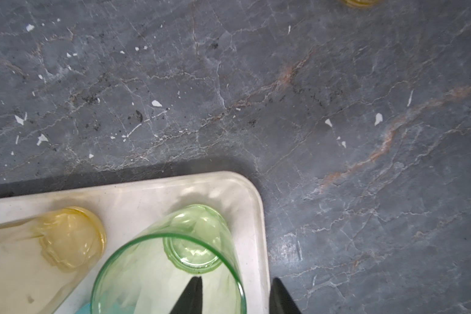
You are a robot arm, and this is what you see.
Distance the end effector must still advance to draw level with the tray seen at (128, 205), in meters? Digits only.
0.099
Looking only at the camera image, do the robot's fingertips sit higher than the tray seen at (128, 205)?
no
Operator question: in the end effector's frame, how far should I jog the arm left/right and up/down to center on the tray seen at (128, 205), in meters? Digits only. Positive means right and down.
-0.100, 0.028
